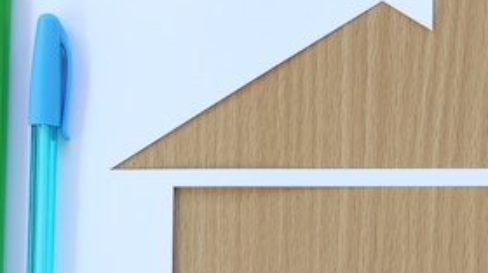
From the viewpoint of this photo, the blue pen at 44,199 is 61.2 centimeters away.
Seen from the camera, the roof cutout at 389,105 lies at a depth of 61.8 centimeters.
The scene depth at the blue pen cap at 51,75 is 60.8 centimeters.
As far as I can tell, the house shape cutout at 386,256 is 61.5 centimeters from the camera.
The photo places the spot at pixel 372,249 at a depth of 61.5 centimeters.
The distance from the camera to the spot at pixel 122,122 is 61.9 centimeters.
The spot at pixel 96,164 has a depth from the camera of 61.8 centimeters.
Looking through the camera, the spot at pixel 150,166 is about 61.8 centimeters away.
